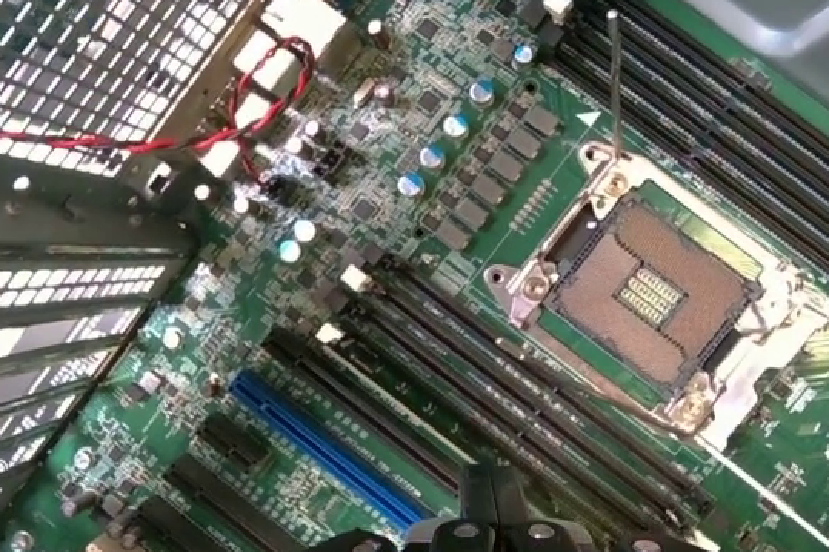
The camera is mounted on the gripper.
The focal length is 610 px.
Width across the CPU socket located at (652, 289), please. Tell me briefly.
Something like 86 mm.
